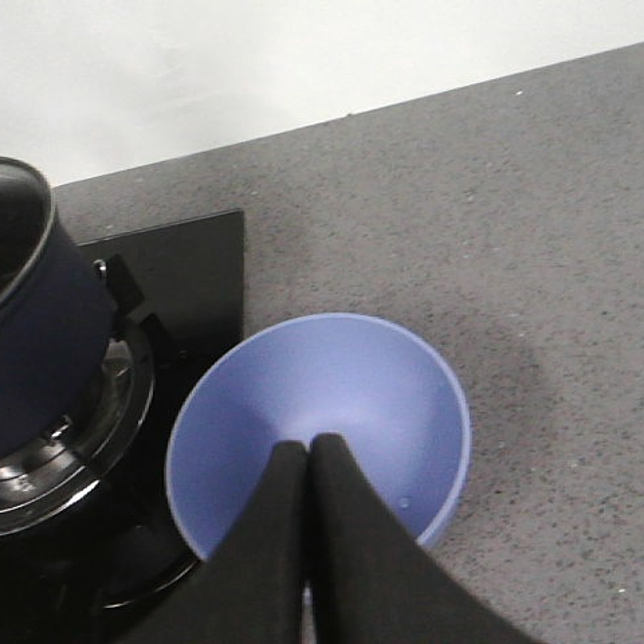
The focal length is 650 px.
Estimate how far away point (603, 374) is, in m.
0.386
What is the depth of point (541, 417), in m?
0.377
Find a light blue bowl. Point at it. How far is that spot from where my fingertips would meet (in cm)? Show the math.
Where the fingertips would meet: pixel (314, 486), depth ≈ 11.7 cm
Light blue bowl: pixel (354, 376), depth ≈ 39.7 cm
Forward = object depth − fingertip depth = 39.7 − 11.7 = 28.0 cm
Right of the fingertips ≈ 2.6 cm
Down from the fingertips ≈ 1.0 cm
Straight-line distance = √(forward² + right² + down²) = √(28.0² + 2.6² + 1.0²) = 28.1 cm
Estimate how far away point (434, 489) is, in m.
0.320
